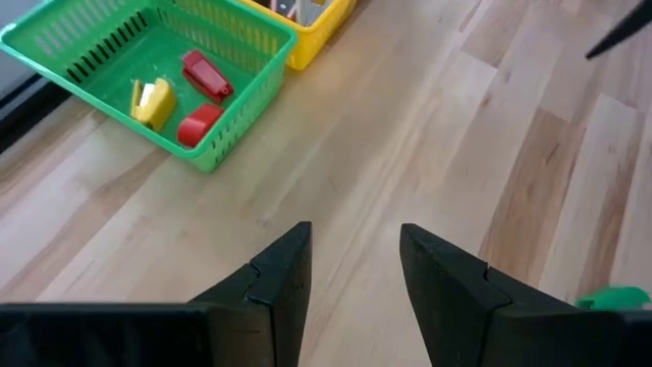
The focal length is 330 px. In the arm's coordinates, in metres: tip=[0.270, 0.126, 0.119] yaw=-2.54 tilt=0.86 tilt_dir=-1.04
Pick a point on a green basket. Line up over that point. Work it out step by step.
Green basket: pixel (153, 70)
Spot straight below the gripper: (330, 304)
Offset right in the picture ≈ -0.144 m
Offset up in the picture ≈ 0.173 m
Picture right, in the arm's axes = (cos(yaw), sin(yaw)) = (cos(-2.54), sin(-2.54)) = (-0.824, -0.566)
Picture up, in the arm's axes = (-sin(yaw), cos(yaw)) = (0.566, -0.824)
Move = offset right × picture right + offset up × picture up = -0.144 × (-0.824, -0.566) + 0.173 × (0.566, -0.824) = (0.217, -0.061) m
Target = tip + move = (0.270, 0.126) + (0.217, -0.061) = (0.487, 0.065) m
Distance to move = √(0.217² + (-0.061)²) = 0.225 m
Lined up before moving (within 0.02 m)? 0.225 ≥ 0.02, so no
